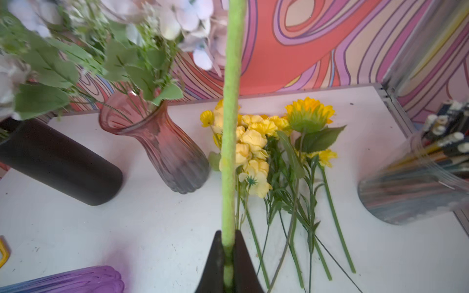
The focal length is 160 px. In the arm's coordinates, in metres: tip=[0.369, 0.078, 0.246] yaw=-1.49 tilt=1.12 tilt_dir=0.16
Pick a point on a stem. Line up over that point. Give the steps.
Stem: at (326, 184)
Where the gripper would land: (227, 239)
Error right in the image ≈ 0.161 m
Error up in the image ≈ 0.122 m
Image right, in the arm's axes = (cos(yaw), sin(yaw)) = (cos(-1.49), sin(-1.49)) = (0.081, -0.997)
Image up, in the arm's axes = (-sin(yaw), cos(yaw)) = (0.997, 0.081)
Move = error right × image right + error up × image up = 0.161 × (0.081, -0.997) + 0.122 × (0.997, 0.081) = (0.135, -0.151) m
Target = tip + move = (0.369, 0.078) + (0.135, -0.151) = (0.504, -0.073) m
Distance to move = √(0.135² + (-0.151)²) = 0.203 m
Lined up already (within 0.02 m)? 0.203 ≥ 0.02, so no
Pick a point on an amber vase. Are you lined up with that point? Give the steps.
Amber vase: at (145, 128)
Where the gripper would land: (227, 239)
Error right in the image ≈ -0.119 m
Error up in the image ≈ 0.133 m
Image right, in the arm's axes = (cos(yaw), sin(yaw)) = (cos(-1.49), sin(-1.49)) = (0.081, -0.997)
Image up, in the arm's axes = (-sin(yaw), cos(yaw)) = (0.997, 0.081)
Move = error right × image right + error up × image up = -0.119 × (0.081, -0.997) + 0.133 × (0.997, 0.081) = (0.123, 0.129) m
Target = tip + move = (0.369, 0.078) + (0.123, 0.129) = (0.492, 0.207) m
Distance to move = √(0.123² + 0.129²) = 0.178 m
Lined up (within 0.02 m)? 0.178 ≥ 0.02, so no
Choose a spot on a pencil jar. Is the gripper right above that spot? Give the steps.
Pencil jar: at (419, 187)
Where the gripper would land: (227, 239)
Error right in the image ≈ 0.216 m
Error up in the image ≈ 0.067 m
Image right, in the arm's axes = (cos(yaw), sin(yaw)) = (cos(-1.49), sin(-1.49)) = (0.081, -0.997)
Image up, in the arm's axes = (-sin(yaw), cos(yaw)) = (0.997, 0.081)
Move = error right × image right + error up × image up = 0.216 × (0.081, -0.997) + 0.067 × (0.997, 0.081) = (0.084, -0.210) m
Target = tip + move = (0.369, 0.078) + (0.084, -0.210) = (0.453, -0.132) m
Distance to move = √(0.084² + (-0.210)²) = 0.226 m
Lined up (within 0.02 m)? 0.226 ≥ 0.02, so no
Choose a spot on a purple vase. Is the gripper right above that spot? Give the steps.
Purple vase: at (95, 279)
Where the gripper would land: (227, 239)
Error right in the image ≈ -0.249 m
Error up in the image ≈ -0.019 m
Image right, in the arm's axes = (cos(yaw), sin(yaw)) = (cos(-1.49), sin(-1.49)) = (0.081, -0.997)
Image up, in the arm's axes = (-sin(yaw), cos(yaw)) = (0.997, 0.081)
Move = error right × image right + error up × image up = -0.249 × (0.081, -0.997) + (-0.019) × (0.997, 0.081) = (-0.039, 0.247) m
Target = tip + move = (0.369, 0.078) + (-0.039, 0.247) = (0.330, 0.325) m
Distance to move = √((-0.039)² + 0.247²) = 0.250 m
Lined up (within 0.02 m)? 0.250 ≥ 0.02, so no
